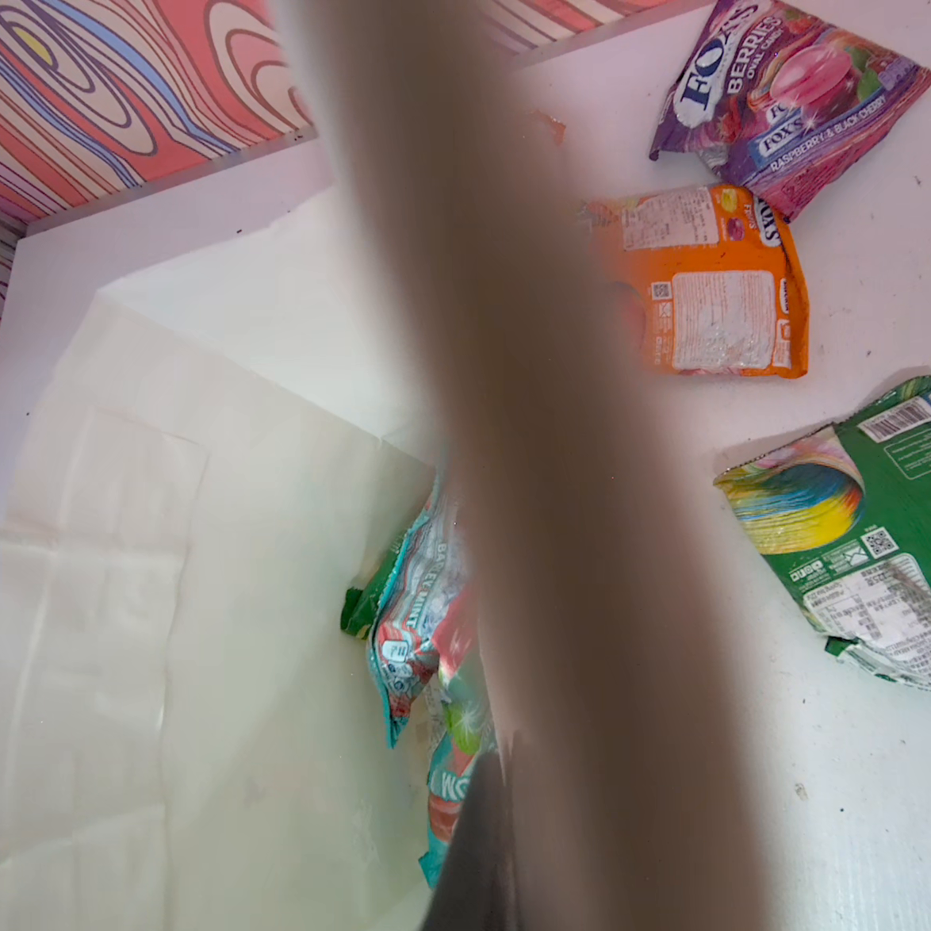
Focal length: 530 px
Which side of the photo, top or bottom, should a crop start from so that the green pouch @ (x=917, y=563) disappears before the orange pouch @ (x=695, y=252)? -> Bottom.
If the image were wrongly displayed as its mirror image, which way would one look from the green pouch @ (x=917, y=563) to find the orange pouch @ (x=695, y=252), left or right? -> Right.
Which way would a fan aimed from the green pouch @ (x=917, y=563) at the orange pouch @ (x=695, y=252) push the air, left or right as seen by the camera? -> Left.
